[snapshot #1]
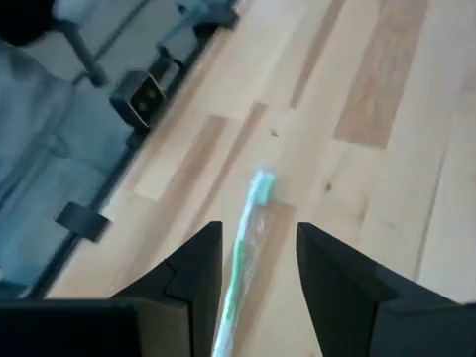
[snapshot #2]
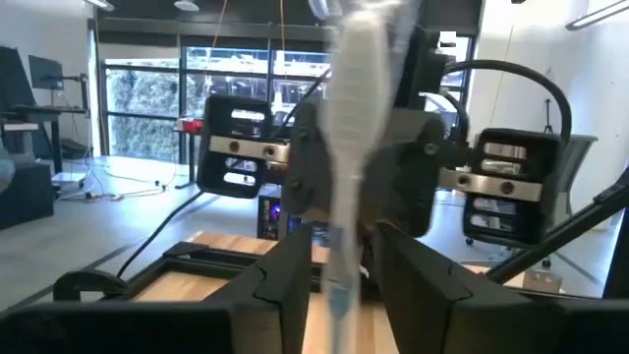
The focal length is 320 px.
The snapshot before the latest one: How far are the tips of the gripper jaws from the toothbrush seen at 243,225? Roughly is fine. I'd put it at 6in.
